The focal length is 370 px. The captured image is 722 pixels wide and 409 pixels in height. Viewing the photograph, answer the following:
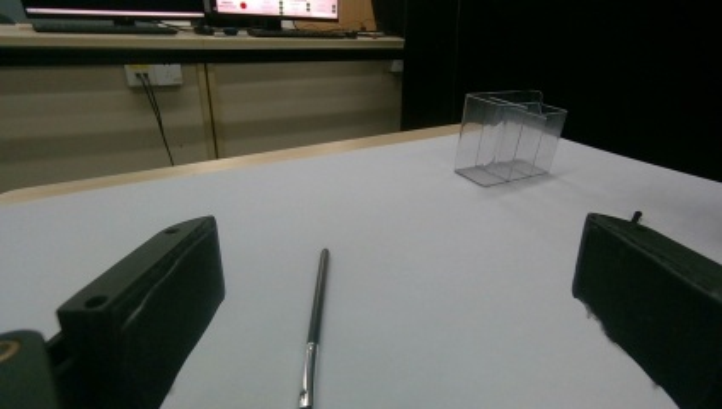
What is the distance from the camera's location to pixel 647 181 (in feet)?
1.610

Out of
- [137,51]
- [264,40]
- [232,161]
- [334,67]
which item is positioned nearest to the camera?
[232,161]

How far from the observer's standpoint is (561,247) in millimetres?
337

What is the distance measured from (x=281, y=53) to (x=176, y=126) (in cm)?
55.3

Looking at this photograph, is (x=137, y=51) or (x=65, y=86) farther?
(x=65, y=86)

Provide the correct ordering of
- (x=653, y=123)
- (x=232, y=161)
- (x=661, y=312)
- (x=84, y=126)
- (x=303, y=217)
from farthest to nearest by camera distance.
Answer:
(x=84, y=126), (x=653, y=123), (x=232, y=161), (x=303, y=217), (x=661, y=312)

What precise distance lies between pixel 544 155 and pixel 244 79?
1290mm

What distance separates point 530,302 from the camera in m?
0.269

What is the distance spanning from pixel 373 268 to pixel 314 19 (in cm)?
175.5

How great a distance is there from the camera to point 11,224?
323 millimetres

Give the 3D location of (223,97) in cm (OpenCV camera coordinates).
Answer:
(-54.2, -42.2, 145.0)

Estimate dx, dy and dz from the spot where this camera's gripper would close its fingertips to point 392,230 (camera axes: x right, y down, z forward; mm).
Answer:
(19, 17, 236)

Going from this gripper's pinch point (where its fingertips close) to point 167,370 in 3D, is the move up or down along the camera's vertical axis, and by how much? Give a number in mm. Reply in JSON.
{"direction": "down", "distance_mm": 23}

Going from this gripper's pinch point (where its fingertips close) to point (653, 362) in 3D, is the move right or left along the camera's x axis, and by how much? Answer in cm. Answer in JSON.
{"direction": "right", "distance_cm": 4.5}

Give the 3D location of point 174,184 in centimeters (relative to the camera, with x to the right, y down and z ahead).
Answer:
(-20.7, -2.3, 40.8)

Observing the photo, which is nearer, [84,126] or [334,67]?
[84,126]

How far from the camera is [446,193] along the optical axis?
1.412 ft

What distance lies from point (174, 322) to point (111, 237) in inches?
11.86

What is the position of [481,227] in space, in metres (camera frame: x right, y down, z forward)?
(0.117, 0.022, 0.362)

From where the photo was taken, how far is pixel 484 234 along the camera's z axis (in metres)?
0.352

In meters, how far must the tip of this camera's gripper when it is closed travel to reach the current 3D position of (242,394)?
0.141

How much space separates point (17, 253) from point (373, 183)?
331mm

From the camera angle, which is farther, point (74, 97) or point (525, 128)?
point (74, 97)

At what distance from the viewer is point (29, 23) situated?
1.328 m

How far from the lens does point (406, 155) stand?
1.766 feet

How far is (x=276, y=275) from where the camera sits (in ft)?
0.925
